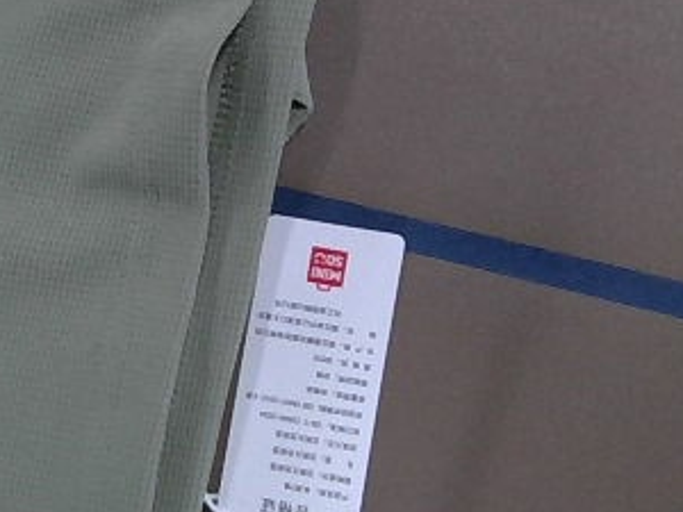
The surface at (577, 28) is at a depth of 313 mm.
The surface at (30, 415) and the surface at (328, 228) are 101 mm apart.
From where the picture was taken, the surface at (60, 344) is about 295 mm away.
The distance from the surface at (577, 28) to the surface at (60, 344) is 174 mm.
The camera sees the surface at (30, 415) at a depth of 292 mm.
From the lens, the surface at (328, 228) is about 305 mm away.
